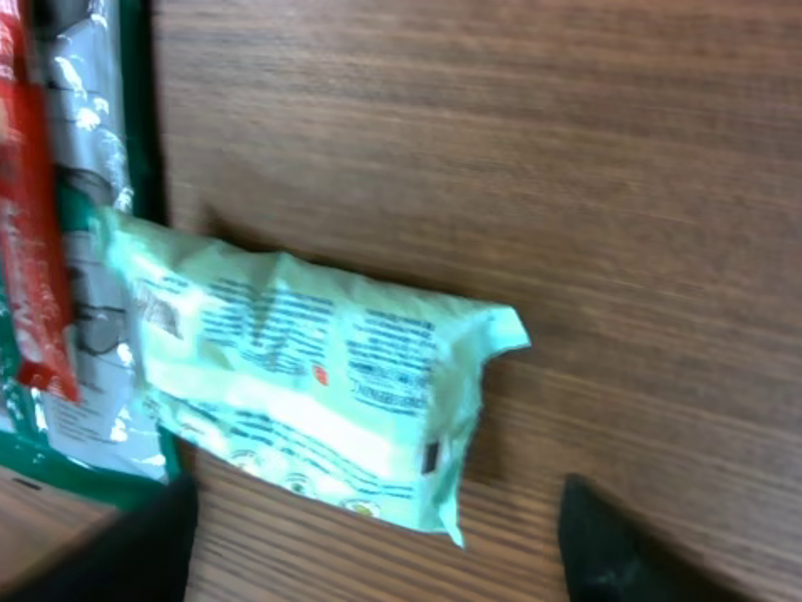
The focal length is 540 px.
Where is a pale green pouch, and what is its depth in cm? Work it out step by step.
Location: (313, 362)
Endpoints: (134, 315), (475, 423)
Size in pixels = √((475 − 134)² + (423 − 315)²) = 358 px
Actual size ≈ 10.3 cm
Depth = focal length × actual size / size in pixels = 540 × 10.3 / 358 = 15.5 cm
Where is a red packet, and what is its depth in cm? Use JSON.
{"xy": [5, 92], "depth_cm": 16.2}
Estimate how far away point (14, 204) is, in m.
0.177
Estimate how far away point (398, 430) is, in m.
0.138
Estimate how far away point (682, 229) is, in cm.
12.8
